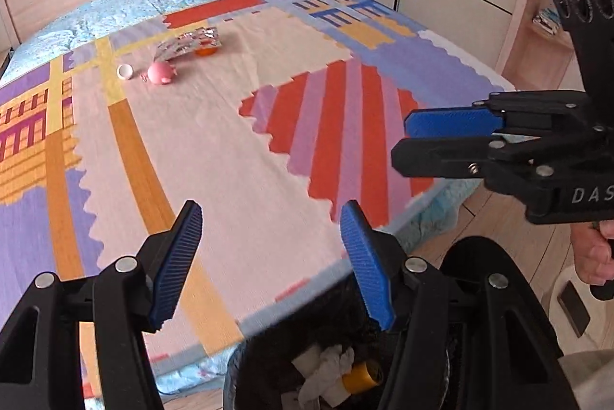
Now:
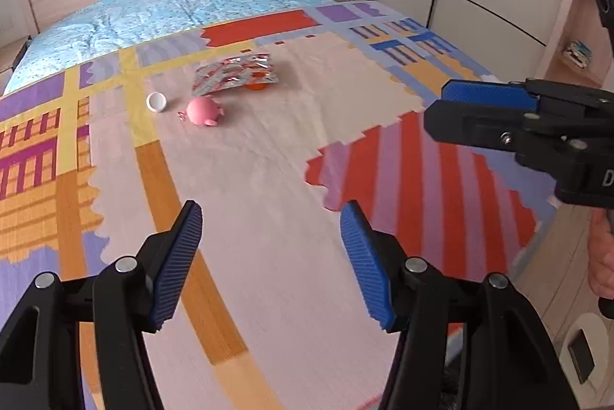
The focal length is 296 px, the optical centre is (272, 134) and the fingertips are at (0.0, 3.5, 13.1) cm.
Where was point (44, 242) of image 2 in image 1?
[35, 183]
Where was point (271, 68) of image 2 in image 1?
[216, 37]
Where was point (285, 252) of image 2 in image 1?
[219, 165]
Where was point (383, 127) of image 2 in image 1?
[310, 73]
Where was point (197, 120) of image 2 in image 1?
[155, 80]
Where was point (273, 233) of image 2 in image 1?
[212, 153]
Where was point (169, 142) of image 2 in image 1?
[134, 99]
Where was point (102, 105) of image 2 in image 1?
[82, 81]
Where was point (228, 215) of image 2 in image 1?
[176, 144]
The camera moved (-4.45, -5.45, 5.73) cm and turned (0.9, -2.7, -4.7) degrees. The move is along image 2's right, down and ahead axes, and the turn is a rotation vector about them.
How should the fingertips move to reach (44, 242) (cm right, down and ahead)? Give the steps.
Match in image 1: (35, 183)
Lens distortion: too large to triangulate
Estimated depth ≈ 17.8 cm
Right of the camera ≈ -18.8 cm
Down from the camera ≈ 8.9 cm
Offset = (right, down, depth) − fingertips = (-18.8, 8.9, 17.8) − (0.0, 3.5, 13.1) = (-18.8, 5.4, 4.7) cm
Would closing now pinch that exact spot? no
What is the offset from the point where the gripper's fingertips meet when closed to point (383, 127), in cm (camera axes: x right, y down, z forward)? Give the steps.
Match in image 1: (310, 73)
Lens distortion: too large to triangulate
Estimated depth ≈ 28.2 cm
Right of the camera ≈ 11.1 cm
Down from the camera ≈ -0.6 cm
Offset = (right, down, depth) − fingertips = (11.1, -0.6, 28.2) − (0.0, 3.5, 13.1) = (11.1, -4.1, 15.1) cm
Would closing now pinch that exact spot? no
